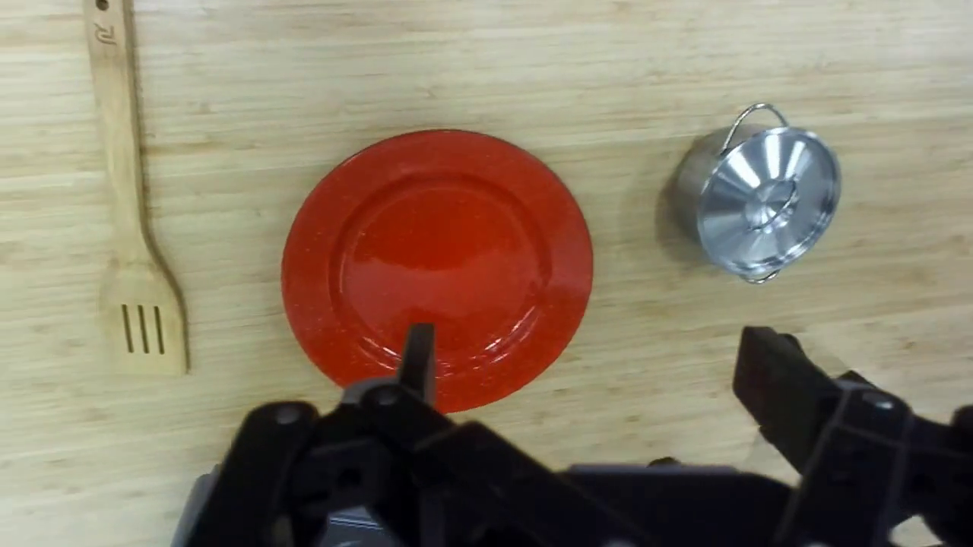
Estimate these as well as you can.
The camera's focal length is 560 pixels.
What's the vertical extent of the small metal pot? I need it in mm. 53
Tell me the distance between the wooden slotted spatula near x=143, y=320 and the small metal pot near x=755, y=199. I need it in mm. 501
